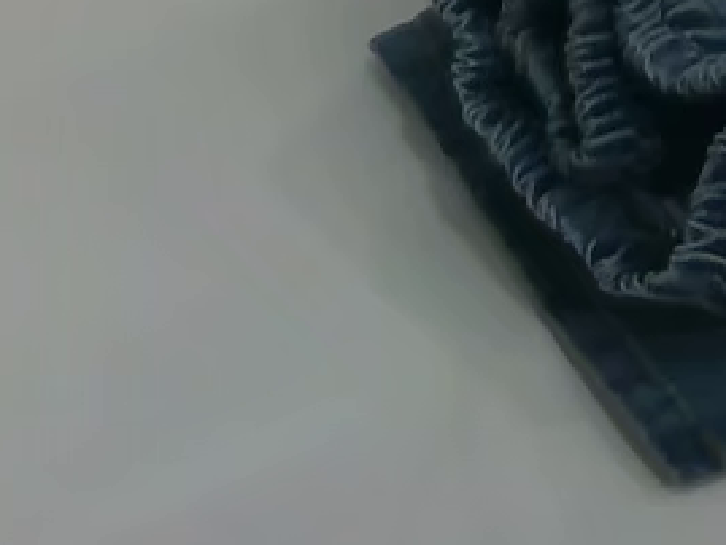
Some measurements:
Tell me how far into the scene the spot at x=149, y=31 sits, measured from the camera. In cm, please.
The distance between the lens and the spot at x=149, y=31 is 55.7 cm.
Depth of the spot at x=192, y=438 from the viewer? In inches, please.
From where the picture was taken, the spot at x=192, y=438 is about 18.5 in away.
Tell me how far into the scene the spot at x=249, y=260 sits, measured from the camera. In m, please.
In this image, the depth of the spot at x=249, y=260 is roughly 0.507 m.
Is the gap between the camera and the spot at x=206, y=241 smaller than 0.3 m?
No
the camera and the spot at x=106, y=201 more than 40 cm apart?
Yes
